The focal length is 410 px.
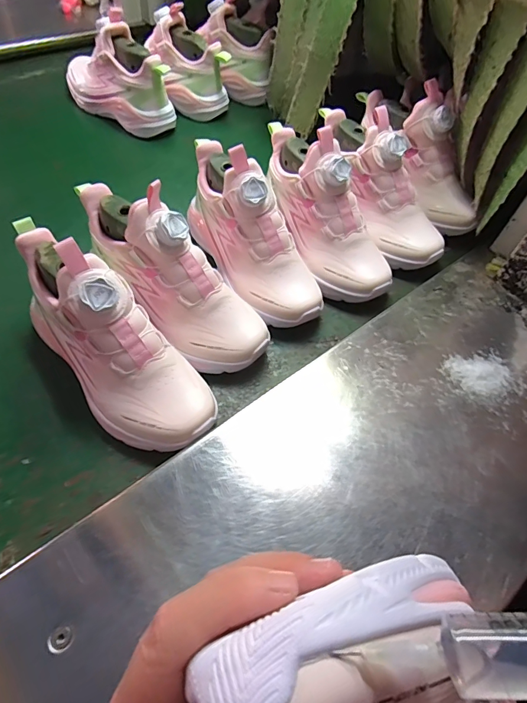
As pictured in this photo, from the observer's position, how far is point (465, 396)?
391 millimetres

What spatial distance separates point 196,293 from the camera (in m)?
0.392

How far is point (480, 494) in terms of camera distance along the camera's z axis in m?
0.338

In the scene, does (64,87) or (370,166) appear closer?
(370,166)

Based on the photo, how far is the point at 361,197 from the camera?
0.521m

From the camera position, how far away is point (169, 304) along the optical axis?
39.9 centimetres

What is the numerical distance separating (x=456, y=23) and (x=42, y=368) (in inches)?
22.54

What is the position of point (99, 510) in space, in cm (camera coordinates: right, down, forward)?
(-12.1, 11.8, 30.3)

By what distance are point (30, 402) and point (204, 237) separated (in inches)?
10.26

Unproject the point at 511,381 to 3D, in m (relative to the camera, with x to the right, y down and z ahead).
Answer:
(0.245, 0.030, 0.406)

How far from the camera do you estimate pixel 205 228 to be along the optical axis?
487 mm

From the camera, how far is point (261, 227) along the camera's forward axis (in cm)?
43.0

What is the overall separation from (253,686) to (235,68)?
824mm

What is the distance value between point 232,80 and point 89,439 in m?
0.658

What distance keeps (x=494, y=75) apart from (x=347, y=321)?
298mm

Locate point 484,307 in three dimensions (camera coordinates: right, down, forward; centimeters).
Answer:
(24.9, -5.0, 46.5)

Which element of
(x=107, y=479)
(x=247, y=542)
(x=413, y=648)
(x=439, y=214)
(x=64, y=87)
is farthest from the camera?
(x=64, y=87)

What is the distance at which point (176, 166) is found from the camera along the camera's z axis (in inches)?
24.03

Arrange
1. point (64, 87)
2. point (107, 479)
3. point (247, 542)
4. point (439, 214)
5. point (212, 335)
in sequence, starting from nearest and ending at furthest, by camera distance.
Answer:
point (247, 542) → point (107, 479) → point (212, 335) → point (439, 214) → point (64, 87)

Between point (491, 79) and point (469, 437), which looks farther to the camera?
point (491, 79)

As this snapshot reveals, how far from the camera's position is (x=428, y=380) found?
39.9 cm

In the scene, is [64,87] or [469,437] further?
[64,87]

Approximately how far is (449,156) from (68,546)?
1.966 feet
